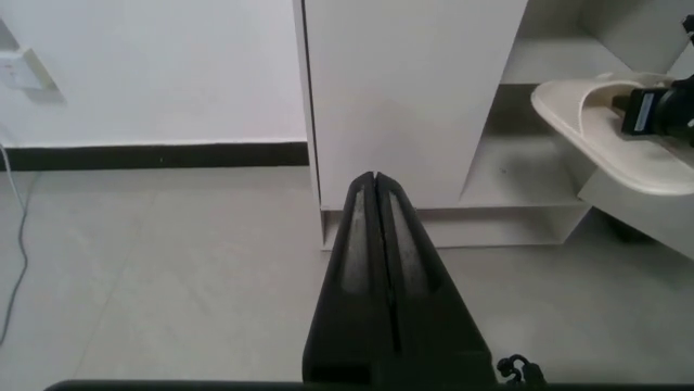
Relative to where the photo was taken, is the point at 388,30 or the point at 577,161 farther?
the point at 577,161

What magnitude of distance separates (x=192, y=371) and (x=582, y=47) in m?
0.786

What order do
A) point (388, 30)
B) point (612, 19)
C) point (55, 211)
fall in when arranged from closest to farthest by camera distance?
point (388, 30) < point (612, 19) < point (55, 211)

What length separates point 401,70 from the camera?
16.08 inches

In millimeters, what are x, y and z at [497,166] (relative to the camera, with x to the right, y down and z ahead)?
(280, -60, 639)

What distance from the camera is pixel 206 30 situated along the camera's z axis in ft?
1.984

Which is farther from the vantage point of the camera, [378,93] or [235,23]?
[235,23]

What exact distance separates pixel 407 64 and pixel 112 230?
654mm

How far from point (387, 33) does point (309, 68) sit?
94 millimetres

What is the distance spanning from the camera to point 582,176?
0.579 m

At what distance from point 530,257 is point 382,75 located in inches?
19.41

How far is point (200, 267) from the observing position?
25.87 inches

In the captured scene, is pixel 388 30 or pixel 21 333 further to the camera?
pixel 21 333

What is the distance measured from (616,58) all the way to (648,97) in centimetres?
26.5

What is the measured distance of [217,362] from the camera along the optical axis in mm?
552

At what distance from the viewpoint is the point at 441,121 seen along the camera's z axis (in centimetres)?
46.4

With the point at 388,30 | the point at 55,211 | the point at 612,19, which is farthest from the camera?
the point at 55,211

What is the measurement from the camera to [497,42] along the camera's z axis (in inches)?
15.32

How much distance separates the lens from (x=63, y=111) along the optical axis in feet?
2.295

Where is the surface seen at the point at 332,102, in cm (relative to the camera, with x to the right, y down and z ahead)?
(-1.5, -12.0, 43.5)

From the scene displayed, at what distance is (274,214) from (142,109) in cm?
33.8

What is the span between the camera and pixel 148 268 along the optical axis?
654 mm

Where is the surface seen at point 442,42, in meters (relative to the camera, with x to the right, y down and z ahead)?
(0.110, -0.174, 0.388)
